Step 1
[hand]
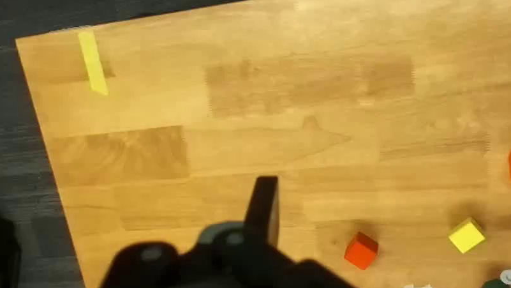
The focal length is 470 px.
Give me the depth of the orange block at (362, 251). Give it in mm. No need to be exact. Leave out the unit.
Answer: 592
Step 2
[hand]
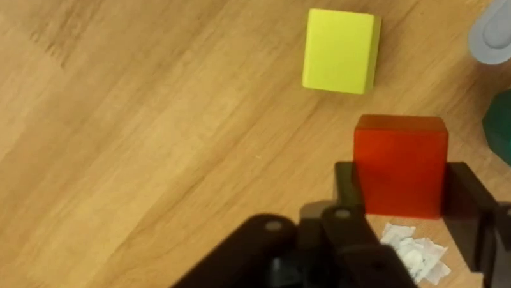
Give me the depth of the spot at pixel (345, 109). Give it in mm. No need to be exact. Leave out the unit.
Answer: 231
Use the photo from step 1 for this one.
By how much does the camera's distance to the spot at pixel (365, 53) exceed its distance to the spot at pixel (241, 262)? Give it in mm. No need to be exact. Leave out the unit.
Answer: 452
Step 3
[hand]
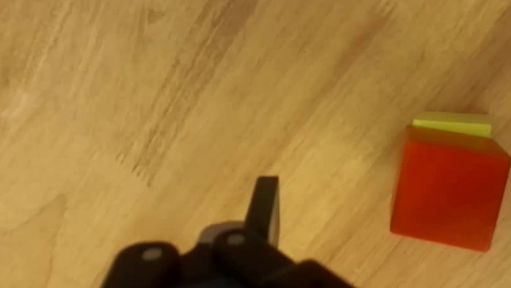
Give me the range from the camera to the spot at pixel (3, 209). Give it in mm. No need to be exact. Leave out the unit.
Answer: 264
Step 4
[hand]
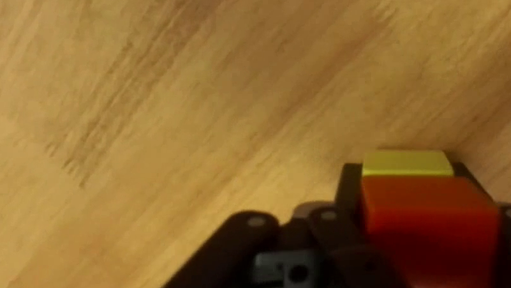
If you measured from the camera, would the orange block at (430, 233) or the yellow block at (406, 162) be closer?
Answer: orange block
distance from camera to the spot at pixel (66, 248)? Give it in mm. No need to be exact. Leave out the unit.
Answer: 211
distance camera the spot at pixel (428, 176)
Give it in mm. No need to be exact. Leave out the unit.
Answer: 142
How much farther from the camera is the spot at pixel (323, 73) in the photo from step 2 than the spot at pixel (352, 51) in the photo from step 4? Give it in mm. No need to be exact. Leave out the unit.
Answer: 36
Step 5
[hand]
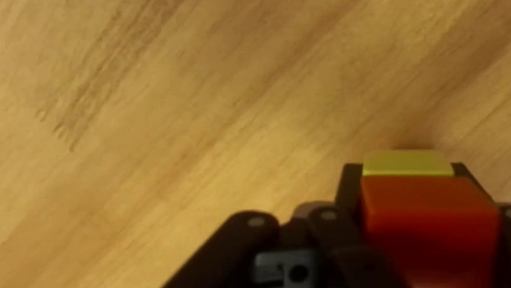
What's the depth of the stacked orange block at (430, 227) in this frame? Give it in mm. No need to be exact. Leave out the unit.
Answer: 119
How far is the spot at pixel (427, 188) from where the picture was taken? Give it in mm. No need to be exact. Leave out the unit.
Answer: 133
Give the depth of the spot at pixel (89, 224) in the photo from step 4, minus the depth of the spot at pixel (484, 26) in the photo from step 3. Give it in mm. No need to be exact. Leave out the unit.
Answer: 28
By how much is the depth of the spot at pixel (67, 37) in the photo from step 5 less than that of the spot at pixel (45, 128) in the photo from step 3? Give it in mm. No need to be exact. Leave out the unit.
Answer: 46
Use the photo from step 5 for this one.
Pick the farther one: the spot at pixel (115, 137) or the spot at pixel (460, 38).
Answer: spot at pixel (115, 137)
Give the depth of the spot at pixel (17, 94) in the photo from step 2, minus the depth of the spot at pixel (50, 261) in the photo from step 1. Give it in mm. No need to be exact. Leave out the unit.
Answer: -1582
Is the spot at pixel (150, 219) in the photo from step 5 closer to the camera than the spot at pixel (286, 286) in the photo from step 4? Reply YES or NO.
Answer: NO.
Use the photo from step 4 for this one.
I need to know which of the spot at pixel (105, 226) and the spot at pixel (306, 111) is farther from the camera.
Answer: spot at pixel (105, 226)
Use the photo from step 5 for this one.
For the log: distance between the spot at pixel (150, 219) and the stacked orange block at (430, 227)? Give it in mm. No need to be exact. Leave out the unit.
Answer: 131
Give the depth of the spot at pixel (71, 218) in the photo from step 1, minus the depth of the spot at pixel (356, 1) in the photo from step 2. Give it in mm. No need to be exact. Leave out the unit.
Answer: 556
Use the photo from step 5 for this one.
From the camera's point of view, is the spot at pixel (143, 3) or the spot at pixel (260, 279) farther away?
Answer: spot at pixel (143, 3)
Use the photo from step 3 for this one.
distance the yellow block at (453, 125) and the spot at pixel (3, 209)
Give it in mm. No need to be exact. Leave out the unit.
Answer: 230
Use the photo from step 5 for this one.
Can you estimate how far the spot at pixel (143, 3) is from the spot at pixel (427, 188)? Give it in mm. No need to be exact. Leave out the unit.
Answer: 129
